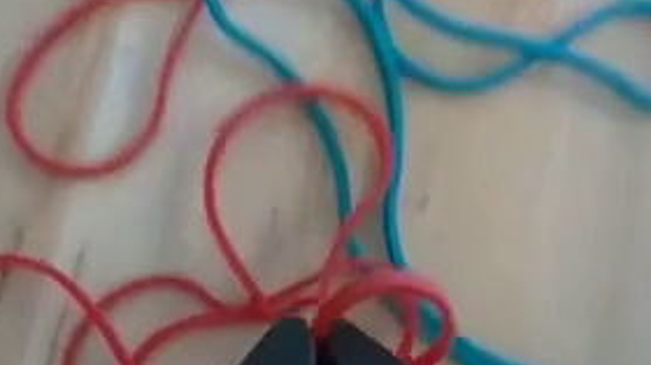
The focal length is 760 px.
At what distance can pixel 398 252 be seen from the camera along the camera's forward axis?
5.78 inches

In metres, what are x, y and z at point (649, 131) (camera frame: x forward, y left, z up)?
(0.166, -0.067, 0.010)

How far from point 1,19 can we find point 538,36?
4.42 inches

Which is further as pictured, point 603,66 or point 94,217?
point 603,66

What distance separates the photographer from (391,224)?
0.149 metres

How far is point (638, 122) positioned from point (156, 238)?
10.3cm

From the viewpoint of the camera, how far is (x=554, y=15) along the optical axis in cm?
17.2

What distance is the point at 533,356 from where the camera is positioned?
0.476ft

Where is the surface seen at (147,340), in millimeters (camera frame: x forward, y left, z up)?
(134, 32, -29)

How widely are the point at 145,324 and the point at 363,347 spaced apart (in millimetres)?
55

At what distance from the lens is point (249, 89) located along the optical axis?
15.4cm

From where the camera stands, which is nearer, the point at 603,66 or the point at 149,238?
the point at 149,238

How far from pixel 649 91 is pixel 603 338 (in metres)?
0.055

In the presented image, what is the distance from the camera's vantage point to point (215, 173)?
0.481 ft

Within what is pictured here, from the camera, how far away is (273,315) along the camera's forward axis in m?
0.139

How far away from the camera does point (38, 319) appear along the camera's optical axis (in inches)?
5.19
